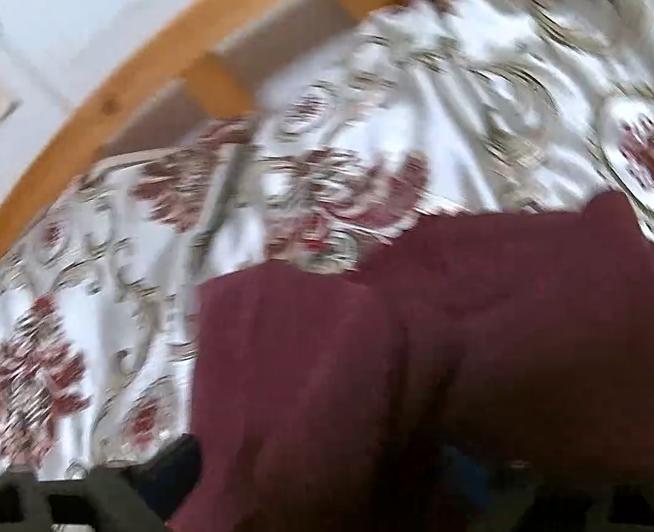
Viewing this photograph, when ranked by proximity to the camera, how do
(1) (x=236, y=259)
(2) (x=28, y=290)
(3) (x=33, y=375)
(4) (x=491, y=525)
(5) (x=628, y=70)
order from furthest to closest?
(2) (x=28, y=290)
(3) (x=33, y=375)
(1) (x=236, y=259)
(5) (x=628, y=70)
(4) (x=491, y=525)

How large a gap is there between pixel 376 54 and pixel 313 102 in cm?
7.5

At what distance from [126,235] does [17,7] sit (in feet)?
1.246

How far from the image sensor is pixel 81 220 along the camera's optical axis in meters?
0.481

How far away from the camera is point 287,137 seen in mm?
384

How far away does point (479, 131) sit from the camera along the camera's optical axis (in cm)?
23.9

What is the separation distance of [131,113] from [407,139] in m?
0.363

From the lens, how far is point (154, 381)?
12.82 inches

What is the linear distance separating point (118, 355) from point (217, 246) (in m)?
0.142

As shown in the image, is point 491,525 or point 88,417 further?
point 88,417

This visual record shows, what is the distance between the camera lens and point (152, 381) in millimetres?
327

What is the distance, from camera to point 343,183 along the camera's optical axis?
0.283 metres

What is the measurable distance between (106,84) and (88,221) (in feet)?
0.542

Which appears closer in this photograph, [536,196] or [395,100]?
[536,196]

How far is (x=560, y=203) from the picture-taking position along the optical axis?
202 millimetres

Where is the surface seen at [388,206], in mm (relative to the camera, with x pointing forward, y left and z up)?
(254, -35, 34)

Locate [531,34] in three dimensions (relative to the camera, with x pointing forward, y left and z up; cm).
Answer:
(23.7, -12.8, 15.2)

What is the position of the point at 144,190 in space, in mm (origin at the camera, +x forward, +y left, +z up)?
(481, 207, 91)

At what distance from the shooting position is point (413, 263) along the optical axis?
22.0cm

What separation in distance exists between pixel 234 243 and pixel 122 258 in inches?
7.08

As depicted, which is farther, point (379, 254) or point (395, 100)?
point (395, 100)

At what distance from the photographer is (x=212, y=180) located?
1.379 feet

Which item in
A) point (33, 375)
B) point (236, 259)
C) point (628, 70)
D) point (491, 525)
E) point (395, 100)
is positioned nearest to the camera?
point (491, 525)
